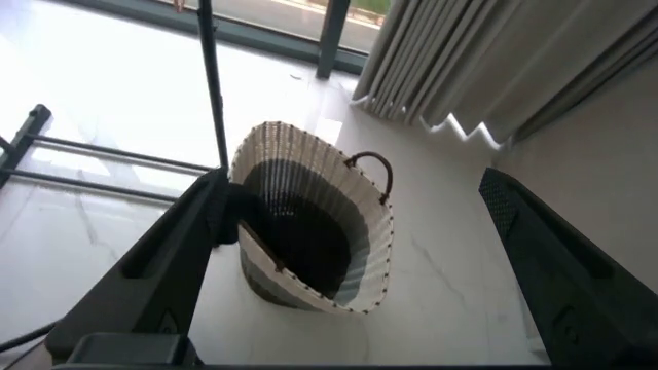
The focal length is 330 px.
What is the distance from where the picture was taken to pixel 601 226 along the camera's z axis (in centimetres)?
111.3

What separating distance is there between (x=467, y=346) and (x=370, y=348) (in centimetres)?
37.6

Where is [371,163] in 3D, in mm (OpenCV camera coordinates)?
(195, -86, 1395)

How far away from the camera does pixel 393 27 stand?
1.21 metres

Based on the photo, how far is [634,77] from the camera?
1.14 metres

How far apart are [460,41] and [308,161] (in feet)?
2.46

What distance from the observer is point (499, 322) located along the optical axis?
4.166 ft

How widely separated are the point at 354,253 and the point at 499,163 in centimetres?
93.7

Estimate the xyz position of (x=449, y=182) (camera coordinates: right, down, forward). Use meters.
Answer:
(0.551, -0.009, 1.466)

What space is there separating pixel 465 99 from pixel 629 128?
1.905 ft

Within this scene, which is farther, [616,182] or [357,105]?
[357,105]

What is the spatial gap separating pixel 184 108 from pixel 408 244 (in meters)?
1.03

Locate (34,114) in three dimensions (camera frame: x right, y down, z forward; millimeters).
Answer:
(-1026, -246, 1163)

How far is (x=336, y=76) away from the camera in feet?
5.07

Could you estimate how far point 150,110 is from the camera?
1.28m

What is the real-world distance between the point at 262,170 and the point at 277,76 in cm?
64.2

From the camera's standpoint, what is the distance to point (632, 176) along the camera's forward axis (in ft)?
3.49

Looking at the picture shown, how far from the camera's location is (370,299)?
784mm

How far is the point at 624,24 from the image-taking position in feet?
3.75

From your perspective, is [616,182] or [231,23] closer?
[616,182]
